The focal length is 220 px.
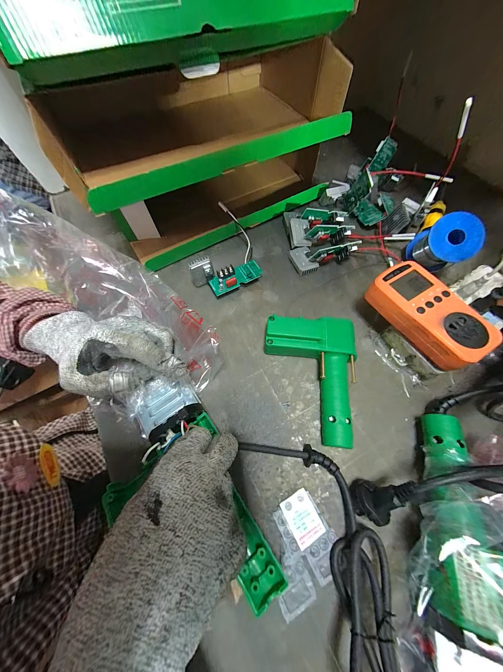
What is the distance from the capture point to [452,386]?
0.27 meters

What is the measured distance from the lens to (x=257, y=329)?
306 millimetres

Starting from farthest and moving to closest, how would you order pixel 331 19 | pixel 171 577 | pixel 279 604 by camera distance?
pixel 331 19 > pixel 279 604 > pixel 171 577

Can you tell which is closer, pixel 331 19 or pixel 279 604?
pixel 279 604

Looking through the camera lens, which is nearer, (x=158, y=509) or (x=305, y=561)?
(x=158, y=509)

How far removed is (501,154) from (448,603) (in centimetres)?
67.6

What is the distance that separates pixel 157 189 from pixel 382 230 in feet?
1.16

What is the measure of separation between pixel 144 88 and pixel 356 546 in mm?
649

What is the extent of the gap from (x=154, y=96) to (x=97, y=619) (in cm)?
59.3

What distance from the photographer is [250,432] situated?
249 millimetres

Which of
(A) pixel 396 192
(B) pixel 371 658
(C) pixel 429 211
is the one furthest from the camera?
(A) pixel 396 192

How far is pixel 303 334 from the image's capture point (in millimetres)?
271

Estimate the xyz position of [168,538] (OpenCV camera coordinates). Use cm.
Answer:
(-4.3, 10.6, 11.5)

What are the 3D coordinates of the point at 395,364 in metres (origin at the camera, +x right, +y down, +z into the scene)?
(0.184, 0.036, 0.280)

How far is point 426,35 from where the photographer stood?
438 millimetres

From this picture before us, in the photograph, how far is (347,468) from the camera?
23.4cm

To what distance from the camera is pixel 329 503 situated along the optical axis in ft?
0.72

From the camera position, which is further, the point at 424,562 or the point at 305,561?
the point at 305,561

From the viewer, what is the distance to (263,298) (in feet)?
1.07

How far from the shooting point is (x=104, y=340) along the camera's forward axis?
0.19 m

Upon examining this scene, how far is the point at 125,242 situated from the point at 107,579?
414 mm

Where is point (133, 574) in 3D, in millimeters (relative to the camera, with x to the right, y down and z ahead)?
(-57, 114, 105)

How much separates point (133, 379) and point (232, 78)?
22.08 inches
